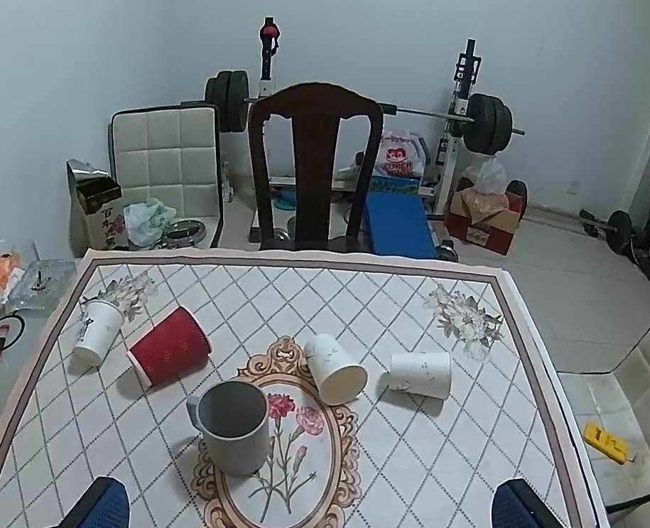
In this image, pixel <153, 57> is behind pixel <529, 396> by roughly 116.3 cm.
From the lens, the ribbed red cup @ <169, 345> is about 59.1 cm away.
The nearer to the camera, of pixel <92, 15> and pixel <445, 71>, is pixel <92, 15>.
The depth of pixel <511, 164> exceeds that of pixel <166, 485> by 214.8 cm.
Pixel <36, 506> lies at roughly 42.1 cm from the camera.
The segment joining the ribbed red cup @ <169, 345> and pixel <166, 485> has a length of 20.0 cm.
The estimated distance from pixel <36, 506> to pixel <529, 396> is 76.4 cm.
